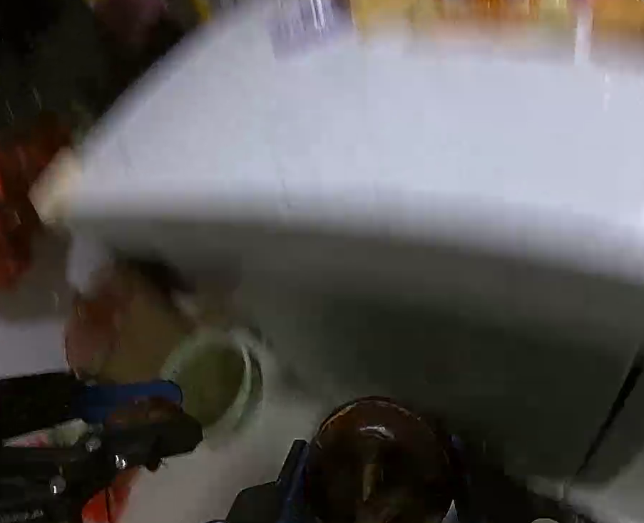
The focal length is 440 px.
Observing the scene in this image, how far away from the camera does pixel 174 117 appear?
0.286m

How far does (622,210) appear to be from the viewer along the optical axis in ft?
0.343

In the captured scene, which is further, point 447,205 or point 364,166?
point 364,166

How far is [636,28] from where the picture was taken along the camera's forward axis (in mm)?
132

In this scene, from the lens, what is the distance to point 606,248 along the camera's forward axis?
3.94 inches

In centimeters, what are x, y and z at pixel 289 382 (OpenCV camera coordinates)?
(-8.4, 30.0, 107.1)

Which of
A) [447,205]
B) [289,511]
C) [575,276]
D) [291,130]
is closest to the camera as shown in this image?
[289,511]

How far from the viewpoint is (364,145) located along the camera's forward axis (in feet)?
0.550

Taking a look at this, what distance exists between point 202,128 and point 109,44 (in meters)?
0.468

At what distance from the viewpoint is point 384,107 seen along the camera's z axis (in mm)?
180

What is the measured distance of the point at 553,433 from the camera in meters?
0.321

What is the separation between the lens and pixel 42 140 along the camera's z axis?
821mm

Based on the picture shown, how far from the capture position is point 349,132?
0.583 ft

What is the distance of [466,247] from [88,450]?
0.492 ft

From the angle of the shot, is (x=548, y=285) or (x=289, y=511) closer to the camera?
(x=289, y=511)

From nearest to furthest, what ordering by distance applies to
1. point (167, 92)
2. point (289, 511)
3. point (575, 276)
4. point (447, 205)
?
point (289, 511) < point (575, 276) < point (447, 205) < point (167, 92)

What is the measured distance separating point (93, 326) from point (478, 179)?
4.035 feet

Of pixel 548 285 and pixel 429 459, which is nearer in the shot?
pixel 429 459

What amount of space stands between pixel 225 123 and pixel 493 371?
0.227 metres

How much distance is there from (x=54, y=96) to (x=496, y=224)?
670 mm

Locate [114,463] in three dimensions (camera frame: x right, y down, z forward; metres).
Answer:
(-0.083, 0.073, 0.143)

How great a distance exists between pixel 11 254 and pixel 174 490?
0.757 meters

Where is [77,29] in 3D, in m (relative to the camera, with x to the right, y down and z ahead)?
(-0.350, -0.340, 0.484)
